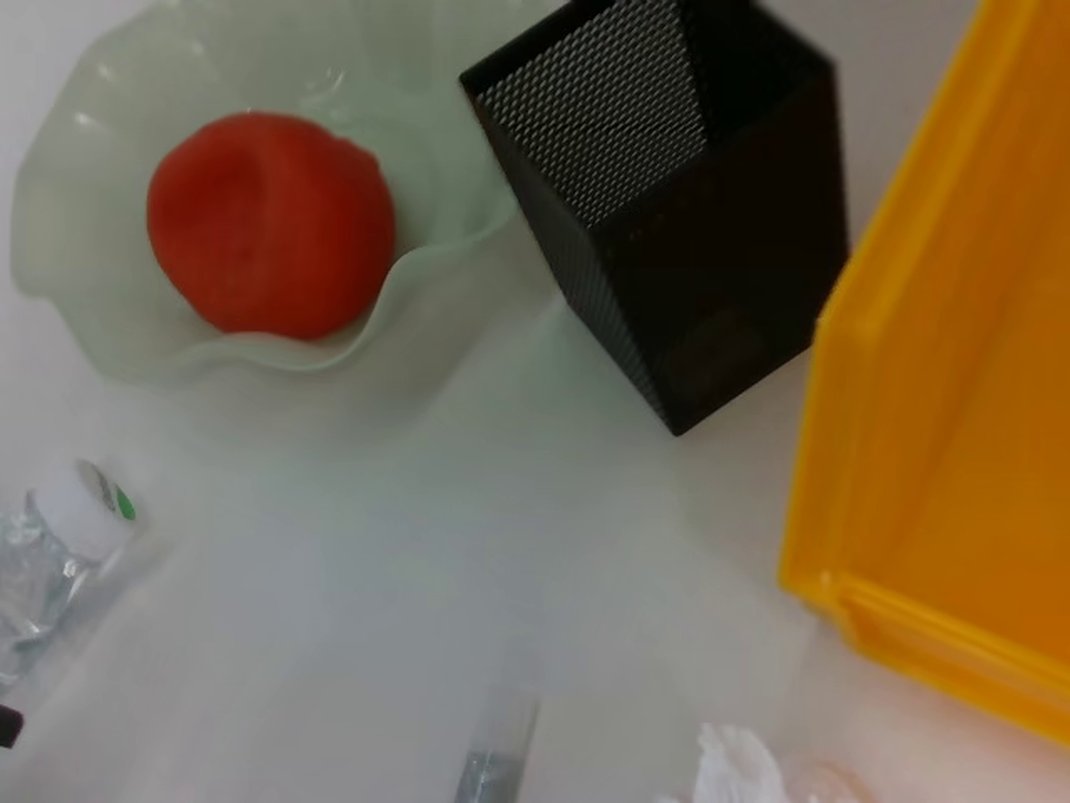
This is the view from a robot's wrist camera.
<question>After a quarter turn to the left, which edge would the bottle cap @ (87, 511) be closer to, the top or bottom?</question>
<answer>bottom</answer>
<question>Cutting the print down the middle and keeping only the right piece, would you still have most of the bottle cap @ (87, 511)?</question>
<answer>no</answer>
